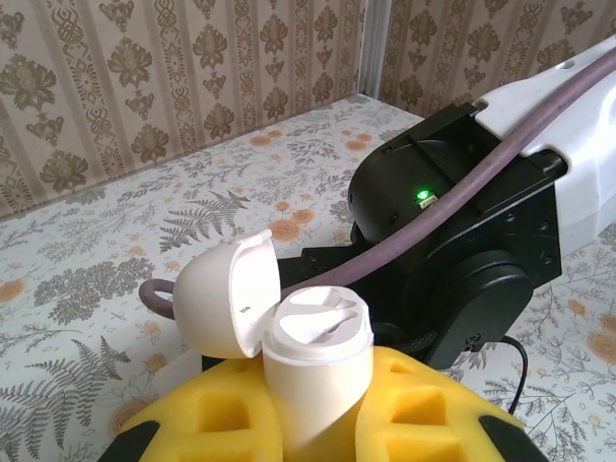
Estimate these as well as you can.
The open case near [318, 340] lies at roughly 7.1cm from the camera.
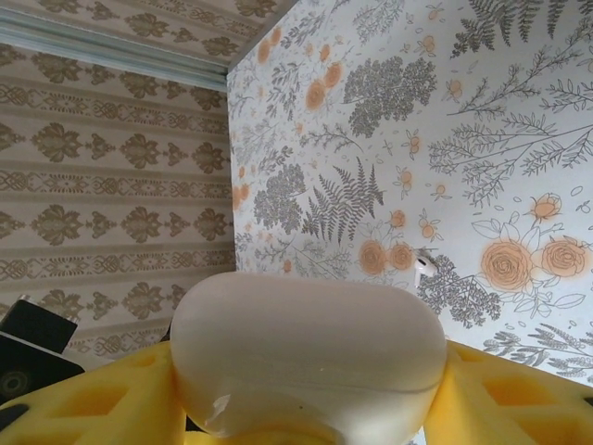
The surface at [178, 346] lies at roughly 7.6cm from the camera.
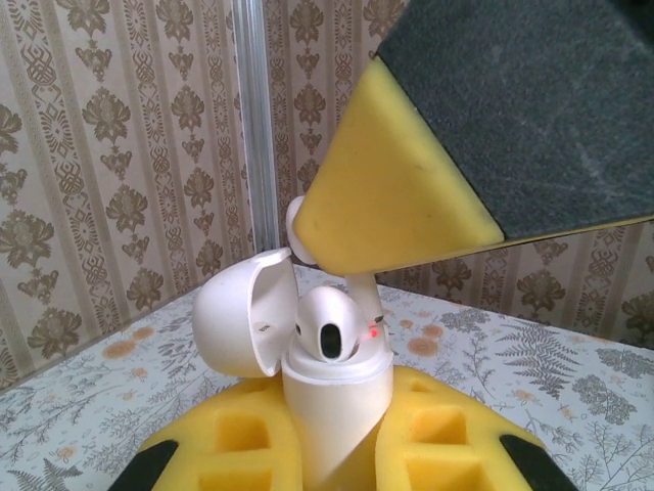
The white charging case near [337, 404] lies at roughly 6.4cm from the camera.
